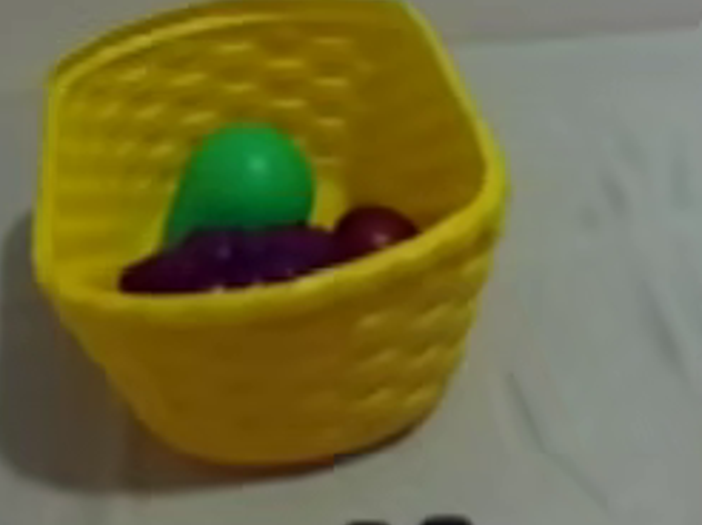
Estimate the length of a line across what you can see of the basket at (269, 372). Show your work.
Actual size: about 18.6 cm
Edges: (32, 231), (497, 231)
Size in pixels = 497 - 32 = 465 px
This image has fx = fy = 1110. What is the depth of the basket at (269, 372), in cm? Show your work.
Depth = focal length * actual size / size in pixels = 1110 * 18.6 / 465 = 44.4 cm
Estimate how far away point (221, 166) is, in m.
0.544
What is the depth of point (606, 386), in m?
0.481
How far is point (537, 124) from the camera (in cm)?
64.5
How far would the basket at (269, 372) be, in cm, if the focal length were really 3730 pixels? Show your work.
Depth = focal length * actual size / size in pixels = 3730 * 18.6 / 465 = 149.2 cm
